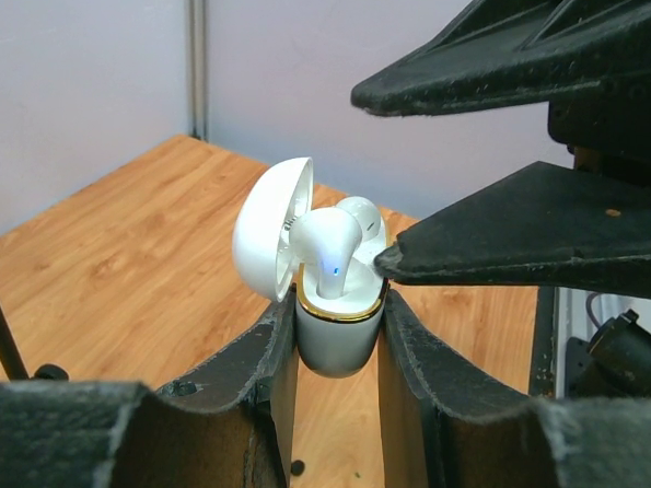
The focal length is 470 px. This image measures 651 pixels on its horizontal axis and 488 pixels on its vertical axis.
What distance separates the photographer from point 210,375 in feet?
0.271

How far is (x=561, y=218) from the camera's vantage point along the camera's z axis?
120mm

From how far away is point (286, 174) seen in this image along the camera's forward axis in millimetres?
119

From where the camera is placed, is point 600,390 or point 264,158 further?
point 264,158

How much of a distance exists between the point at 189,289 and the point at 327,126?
1.321 feet

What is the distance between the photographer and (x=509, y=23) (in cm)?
11.4

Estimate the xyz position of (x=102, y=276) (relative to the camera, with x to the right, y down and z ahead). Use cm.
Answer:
(-28.6, 4.1, 61.6)

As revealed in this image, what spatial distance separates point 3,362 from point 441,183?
2.268ft

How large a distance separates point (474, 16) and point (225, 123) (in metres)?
0.883

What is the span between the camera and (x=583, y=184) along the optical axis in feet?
0.436

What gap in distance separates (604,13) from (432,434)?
0.306ft

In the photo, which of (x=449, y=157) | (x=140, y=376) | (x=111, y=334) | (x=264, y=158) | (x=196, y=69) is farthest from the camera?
(x=264, y=158)

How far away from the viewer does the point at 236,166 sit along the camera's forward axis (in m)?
0.863

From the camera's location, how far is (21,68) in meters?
0.592

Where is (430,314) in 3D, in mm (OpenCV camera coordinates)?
(144, 97, 645)

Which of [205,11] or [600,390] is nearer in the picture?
[600,390]

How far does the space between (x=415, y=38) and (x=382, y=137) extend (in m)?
0.172

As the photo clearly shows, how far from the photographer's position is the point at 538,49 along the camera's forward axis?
9.0cm

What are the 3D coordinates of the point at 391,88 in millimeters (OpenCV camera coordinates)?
(13, -31, 95)

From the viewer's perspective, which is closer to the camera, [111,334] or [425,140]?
[111,334]

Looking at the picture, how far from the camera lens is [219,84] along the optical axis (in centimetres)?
90.1

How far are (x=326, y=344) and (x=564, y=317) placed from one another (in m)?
0.667

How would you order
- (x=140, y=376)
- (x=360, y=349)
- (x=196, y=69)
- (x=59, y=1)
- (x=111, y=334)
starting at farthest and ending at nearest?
(x=196, y=69) → (x=59, y=1) → (x=111, y=334) → (x=140, y=376) → (x=360, y=349)
